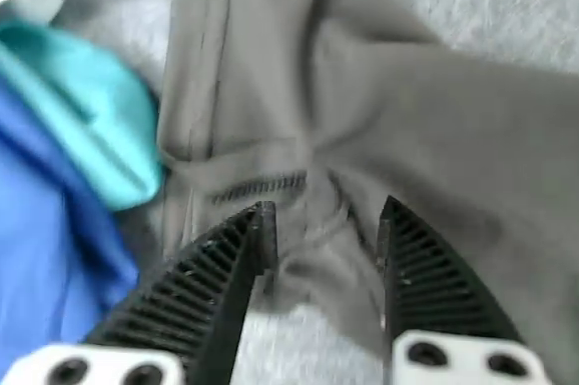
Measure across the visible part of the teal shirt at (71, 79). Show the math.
Physical size ≈ 6.3 cm
Edge pixels: (23, 21), (160, 185)
Size in the image = √((160 - 23)² + (185 - 21)²) = 214 px
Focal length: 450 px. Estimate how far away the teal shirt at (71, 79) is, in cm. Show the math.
Distance = focal length × physical size / size in the image = 450 × 6.3 / 214 = 13.2 cm
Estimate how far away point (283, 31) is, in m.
0.13
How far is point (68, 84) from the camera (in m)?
0.14
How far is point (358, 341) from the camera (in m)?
0.18
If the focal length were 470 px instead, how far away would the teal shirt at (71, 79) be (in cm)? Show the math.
Distance = focal length × physical size / size in the image = 470 × 6.3 / 214 = 13.8 cm
